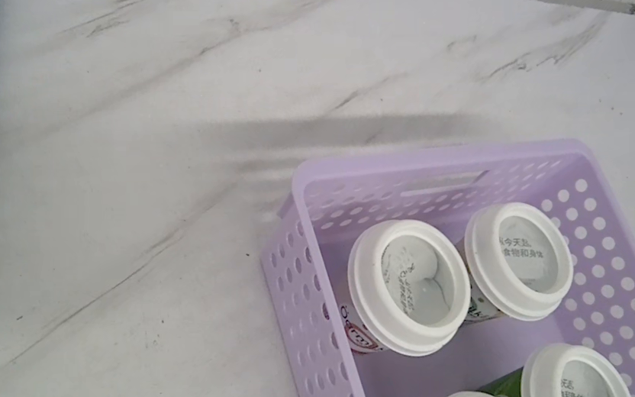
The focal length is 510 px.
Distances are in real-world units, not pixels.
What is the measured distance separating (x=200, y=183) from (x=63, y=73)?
0.11 m

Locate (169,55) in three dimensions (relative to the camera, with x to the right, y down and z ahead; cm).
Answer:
(-10.6, -9.4, 36.9)

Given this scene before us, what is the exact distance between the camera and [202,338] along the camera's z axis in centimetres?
29.1

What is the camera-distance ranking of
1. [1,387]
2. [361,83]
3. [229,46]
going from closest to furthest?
[1,387] → [229,46] → [361,83]

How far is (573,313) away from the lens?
412 millimetres

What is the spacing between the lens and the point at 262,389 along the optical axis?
0.29 metres

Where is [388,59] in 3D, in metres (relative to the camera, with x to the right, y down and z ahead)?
(0.060, -0.111, 0.473)

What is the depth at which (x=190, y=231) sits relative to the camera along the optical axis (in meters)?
0.32

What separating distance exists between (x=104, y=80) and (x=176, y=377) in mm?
188

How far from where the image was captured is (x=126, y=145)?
1.057 ft

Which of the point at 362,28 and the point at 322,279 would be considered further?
the point at 362,28

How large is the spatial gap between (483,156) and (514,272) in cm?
7.1

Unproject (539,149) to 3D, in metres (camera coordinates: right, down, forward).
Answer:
(0.149, -0.029, 0.371)

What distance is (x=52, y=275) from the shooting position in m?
0.27

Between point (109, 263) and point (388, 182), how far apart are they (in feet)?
0.56

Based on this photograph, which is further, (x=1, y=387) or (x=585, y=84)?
(x=585, y=84)

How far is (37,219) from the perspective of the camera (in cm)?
27.7

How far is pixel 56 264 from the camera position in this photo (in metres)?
0.27

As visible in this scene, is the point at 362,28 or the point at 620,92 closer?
the point at 362,28

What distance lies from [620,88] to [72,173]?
1.990 feet

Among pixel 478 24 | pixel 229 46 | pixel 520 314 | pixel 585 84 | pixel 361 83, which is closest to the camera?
pixel 520 314

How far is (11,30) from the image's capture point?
320 mm

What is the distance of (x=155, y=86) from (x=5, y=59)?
3.62 inches
